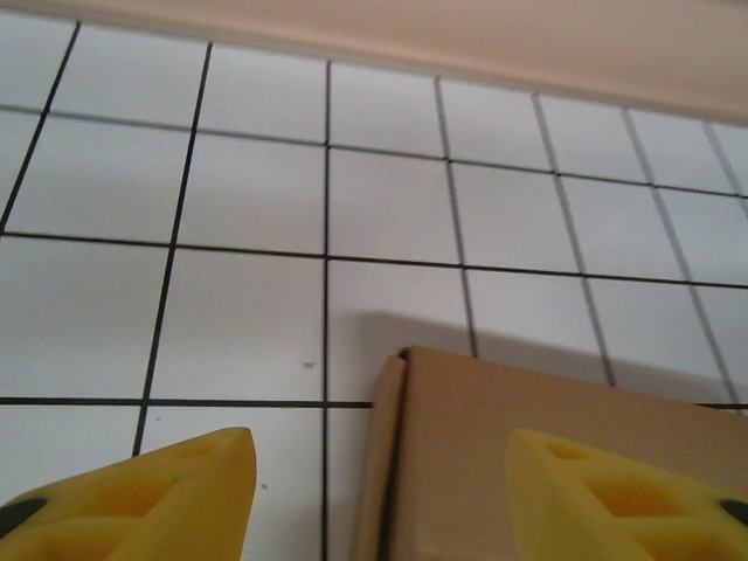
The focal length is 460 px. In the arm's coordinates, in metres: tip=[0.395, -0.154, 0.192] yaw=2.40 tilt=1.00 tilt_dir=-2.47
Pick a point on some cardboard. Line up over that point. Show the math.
Cardboard: at (433, 499)
Spot straight below the gripper: (299, 508)
Offset right in the image ~ 0.052 m
Offset up in the image ~ 0.001 m
Image right, in the arm's axes = (cos(yaw), sin(yaw)) = (cos(2.40), sin(2.40)) = (-0.737, 0.675)
Image up, in the arm's axes = (-sin(yaw), cos(yaw)) = (-0.675, -0.737)
Move = offset right * image right + offset up * image up = 0.052 * (-0.737, 0.675) + 0.001 * (-0.675, -0.737) = (-0.039, 0.034) m
Target = tip + move = (0.395, -0.154) + (-0.039, 0.034) = (0.356, -0.120) m
Length of the move = sqrt((-0.039)**2 + 0.034**2) = 0.052 m
Lined up already (within 0.02 m)? 0.052 >= 0.02, so no
